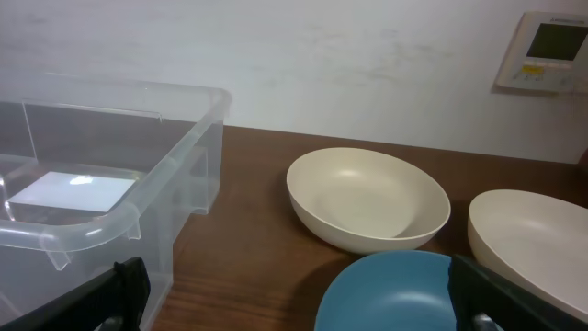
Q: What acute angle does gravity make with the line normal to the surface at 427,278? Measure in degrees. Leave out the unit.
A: 67
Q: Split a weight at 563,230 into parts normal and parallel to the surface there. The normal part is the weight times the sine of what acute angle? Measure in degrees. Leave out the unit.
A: 38
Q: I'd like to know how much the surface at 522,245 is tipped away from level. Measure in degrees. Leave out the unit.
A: 9
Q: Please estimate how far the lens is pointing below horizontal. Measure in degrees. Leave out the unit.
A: 30
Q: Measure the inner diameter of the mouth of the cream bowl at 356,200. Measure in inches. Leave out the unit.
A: 7
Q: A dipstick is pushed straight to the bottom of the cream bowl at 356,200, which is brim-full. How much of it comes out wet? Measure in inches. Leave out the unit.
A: 2
